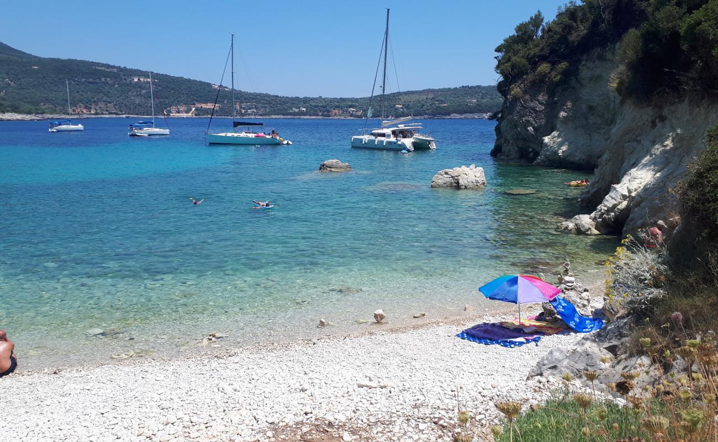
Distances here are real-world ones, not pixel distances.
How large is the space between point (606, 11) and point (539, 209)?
19.0 metres

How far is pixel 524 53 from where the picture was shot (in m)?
46.0

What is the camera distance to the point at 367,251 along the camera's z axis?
17.5 metres

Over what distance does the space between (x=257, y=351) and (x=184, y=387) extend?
2.01 meters

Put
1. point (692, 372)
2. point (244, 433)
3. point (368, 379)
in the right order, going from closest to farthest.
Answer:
point (692, 372)
point (244, 433)
point (368, 379)

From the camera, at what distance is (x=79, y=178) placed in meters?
36.6

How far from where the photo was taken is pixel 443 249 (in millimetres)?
17562

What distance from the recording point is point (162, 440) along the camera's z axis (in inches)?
263

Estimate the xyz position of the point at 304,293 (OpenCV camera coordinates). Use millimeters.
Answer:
(-1418, 1860, 13500)

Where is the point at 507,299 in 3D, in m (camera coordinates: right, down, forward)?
(2.91, 1.54, 10.25)

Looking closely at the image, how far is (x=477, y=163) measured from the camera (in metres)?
46.3

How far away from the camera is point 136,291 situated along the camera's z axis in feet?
44.8

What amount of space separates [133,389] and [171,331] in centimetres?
300

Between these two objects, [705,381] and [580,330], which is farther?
[580,330]

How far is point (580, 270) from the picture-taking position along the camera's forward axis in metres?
15.0

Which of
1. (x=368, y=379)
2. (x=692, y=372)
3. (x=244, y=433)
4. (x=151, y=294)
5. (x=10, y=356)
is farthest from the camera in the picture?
(x=151, y=294)

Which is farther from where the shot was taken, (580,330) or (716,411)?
(580,330)

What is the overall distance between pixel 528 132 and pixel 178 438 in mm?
42767

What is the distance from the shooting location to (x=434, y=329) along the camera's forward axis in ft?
35.8

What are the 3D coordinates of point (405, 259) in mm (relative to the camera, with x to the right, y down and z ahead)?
(1462, 1220, 16391)

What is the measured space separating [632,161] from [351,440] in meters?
16.4

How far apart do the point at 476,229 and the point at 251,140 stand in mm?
50974

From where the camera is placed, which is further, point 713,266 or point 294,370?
point 294,370
